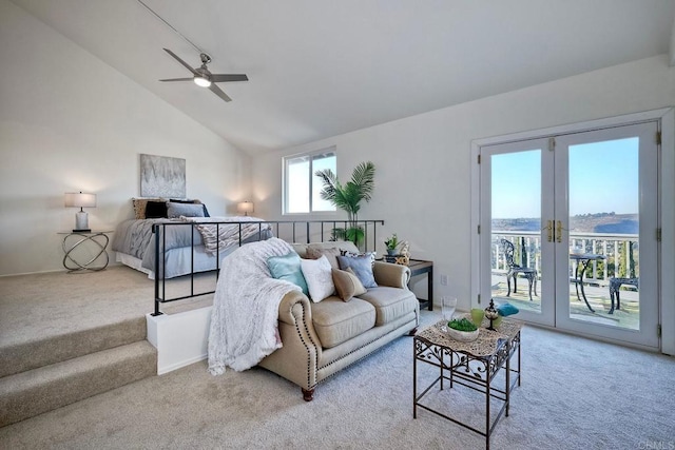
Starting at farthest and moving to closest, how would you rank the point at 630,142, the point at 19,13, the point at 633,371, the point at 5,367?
the point at 19,13
the point at 630,142
the point at 633,371
the point at 5,367

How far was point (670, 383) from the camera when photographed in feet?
7.00

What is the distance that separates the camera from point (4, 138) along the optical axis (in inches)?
161

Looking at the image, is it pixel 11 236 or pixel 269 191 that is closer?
pixel 11 236

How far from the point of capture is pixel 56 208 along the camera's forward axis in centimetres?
451

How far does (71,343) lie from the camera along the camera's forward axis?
2135mm

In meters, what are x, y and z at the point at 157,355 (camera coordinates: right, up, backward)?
(-1.35, -0.98, -2.28)

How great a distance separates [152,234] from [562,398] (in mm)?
4242

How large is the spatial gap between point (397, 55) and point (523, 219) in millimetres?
2195

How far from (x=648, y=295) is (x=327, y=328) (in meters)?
2.86

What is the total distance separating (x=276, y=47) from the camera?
3500 millimetres

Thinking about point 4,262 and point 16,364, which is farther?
point 4,262

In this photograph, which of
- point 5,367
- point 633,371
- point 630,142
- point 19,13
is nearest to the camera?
point 5,367

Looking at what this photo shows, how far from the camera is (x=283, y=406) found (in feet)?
6.19

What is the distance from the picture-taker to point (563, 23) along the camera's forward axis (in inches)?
96.0

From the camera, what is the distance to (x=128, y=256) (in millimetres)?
4680

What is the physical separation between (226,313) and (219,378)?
46 centimetres

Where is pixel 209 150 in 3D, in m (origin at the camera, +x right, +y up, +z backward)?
(-2.60, 1.52, -6.17)

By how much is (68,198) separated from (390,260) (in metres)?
4.63

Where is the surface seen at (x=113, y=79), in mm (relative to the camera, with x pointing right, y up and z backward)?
(-3644, 2366, -4941)

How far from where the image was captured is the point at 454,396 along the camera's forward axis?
1.98 meters

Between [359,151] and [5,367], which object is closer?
[5,367]

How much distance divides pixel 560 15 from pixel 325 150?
350cm
